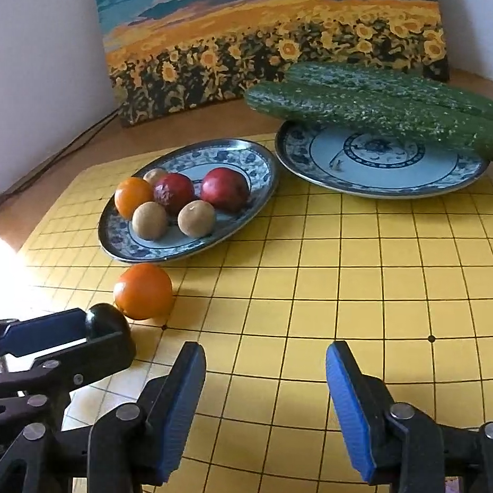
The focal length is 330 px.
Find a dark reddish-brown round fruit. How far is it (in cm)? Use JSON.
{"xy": [174, 190], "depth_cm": 21.3}
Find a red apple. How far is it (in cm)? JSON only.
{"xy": [223, 187], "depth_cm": 20.0}
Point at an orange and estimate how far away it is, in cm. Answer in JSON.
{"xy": [144, 288], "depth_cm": 16.1}
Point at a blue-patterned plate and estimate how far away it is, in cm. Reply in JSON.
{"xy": [250, 159], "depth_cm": 25.6}
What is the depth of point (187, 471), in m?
0.119
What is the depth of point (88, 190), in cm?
31.5
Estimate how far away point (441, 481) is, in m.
0.049
